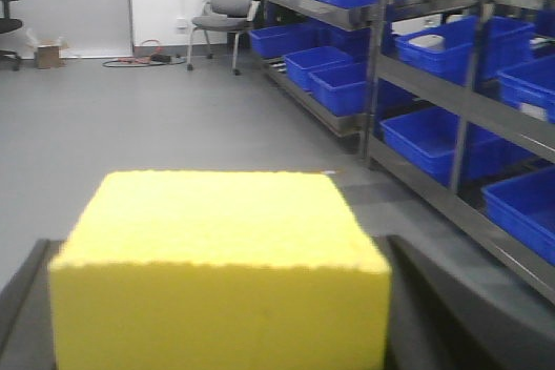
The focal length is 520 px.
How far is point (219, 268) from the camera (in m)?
0.07
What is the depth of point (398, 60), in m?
2.21
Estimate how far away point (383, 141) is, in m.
2.44
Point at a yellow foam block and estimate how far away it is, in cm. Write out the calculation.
Pixel: (219, 286)
Opposite edges: (49, 285), (390, 285)
Span in the image = 390 - 49 = 341 px
Real span ≈ 4.8 cm
Distance = focal length · real span / span in the image = 520 · 4.8 / 341 = 7.3 cm
